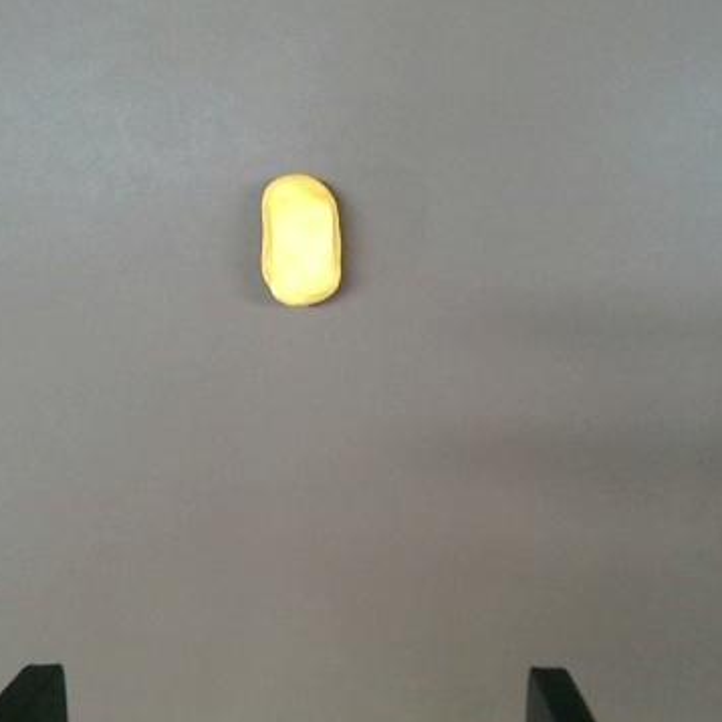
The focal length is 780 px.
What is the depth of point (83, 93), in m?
0.567
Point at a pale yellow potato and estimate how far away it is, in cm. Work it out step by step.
Position in the image: (297, 208)
Edges: (301, 174), (301, 305)
Apparent span = 305 - 174 = 131 px
True span ≈ 9.0 cm
Depth = focal length · true span / apparent span = 780 · 9.0 / 131 = 53.6 cm
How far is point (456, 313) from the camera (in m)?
0.601
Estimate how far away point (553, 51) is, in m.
0.549
